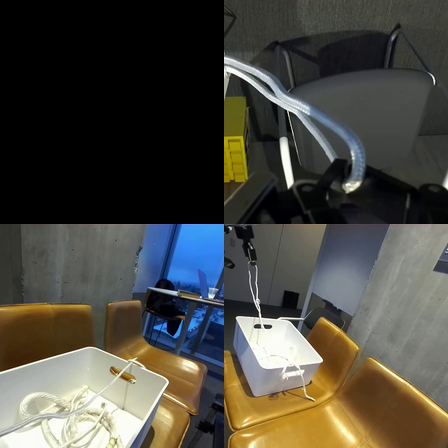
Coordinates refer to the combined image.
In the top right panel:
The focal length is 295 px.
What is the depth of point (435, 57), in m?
1.368
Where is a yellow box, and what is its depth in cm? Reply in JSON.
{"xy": [230, 137], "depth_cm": 127.6}
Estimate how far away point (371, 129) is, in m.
1.065
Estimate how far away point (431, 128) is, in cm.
166.2
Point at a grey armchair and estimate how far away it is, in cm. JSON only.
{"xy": [361, 109], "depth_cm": 99.6}
